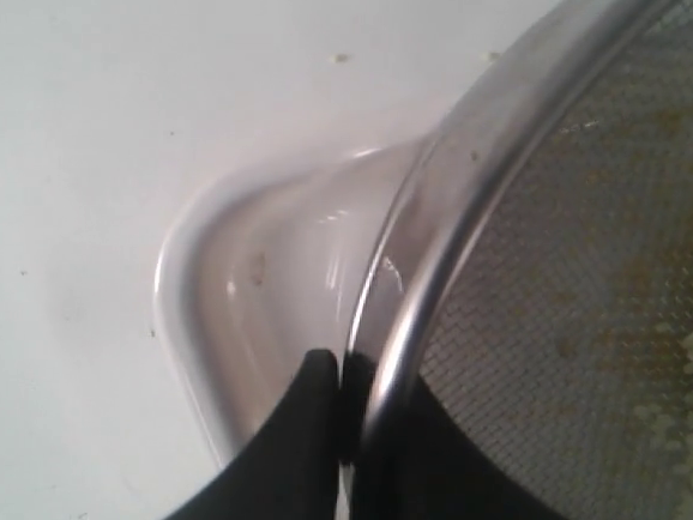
The 3D distance between the surface at (325,222) and the surface at (88,132) comes to 5.5 centimeters.
The camera is separated from the surface at (140,381) by 13.8 centimeters.
Straight-line distance, the surface at (30,517) to the surface at (140,381): 4.0 centimeters.
Along the camera's viewing axis, the surface at (186,228) is 13.2 centimeters out.
